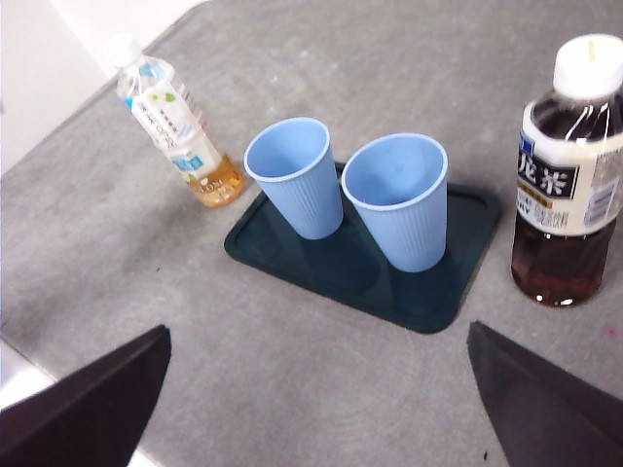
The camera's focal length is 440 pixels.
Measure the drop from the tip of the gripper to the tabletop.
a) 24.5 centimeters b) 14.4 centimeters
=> a
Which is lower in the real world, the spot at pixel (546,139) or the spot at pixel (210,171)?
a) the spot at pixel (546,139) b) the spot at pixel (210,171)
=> b
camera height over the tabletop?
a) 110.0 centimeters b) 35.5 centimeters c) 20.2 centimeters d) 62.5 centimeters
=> b
